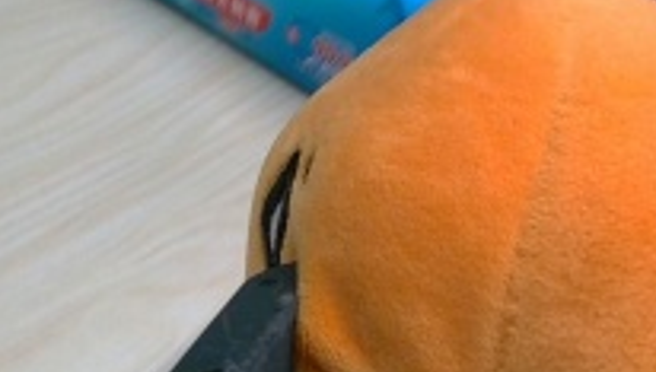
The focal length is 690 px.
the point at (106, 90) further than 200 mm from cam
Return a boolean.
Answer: true
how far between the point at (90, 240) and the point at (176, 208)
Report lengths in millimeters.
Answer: about 30 mm
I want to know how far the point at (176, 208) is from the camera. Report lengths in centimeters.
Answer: about 25.2 cm
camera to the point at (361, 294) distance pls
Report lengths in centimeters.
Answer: about 8.3 cm
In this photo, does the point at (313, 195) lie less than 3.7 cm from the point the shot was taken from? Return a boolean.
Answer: false
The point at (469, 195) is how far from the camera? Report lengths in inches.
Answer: about 3.1 in
